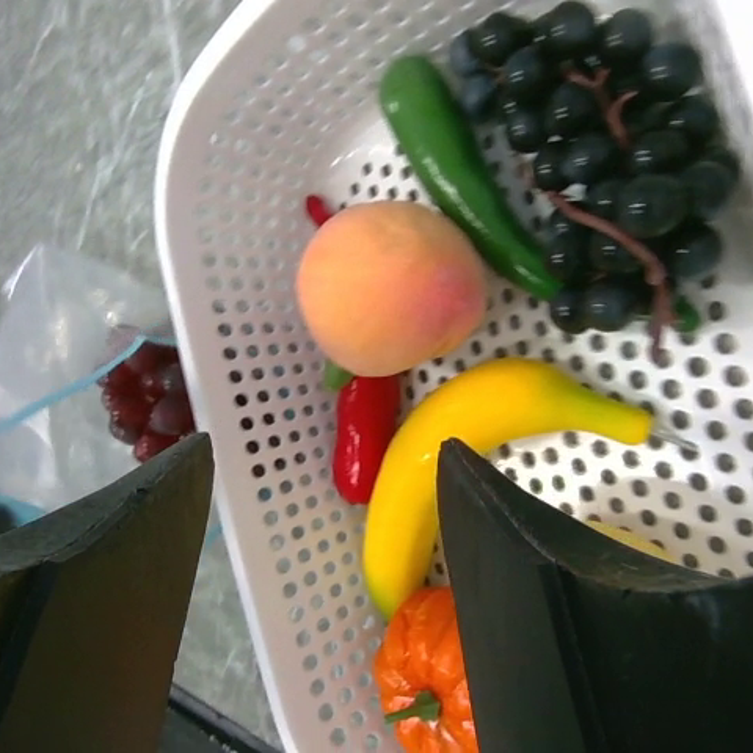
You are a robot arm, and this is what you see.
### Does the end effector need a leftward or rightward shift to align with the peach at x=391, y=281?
right

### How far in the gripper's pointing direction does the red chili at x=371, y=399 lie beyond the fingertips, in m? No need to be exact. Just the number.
0.10

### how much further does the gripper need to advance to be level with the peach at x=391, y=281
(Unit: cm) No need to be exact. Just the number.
9

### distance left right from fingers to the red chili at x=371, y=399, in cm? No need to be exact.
2 right

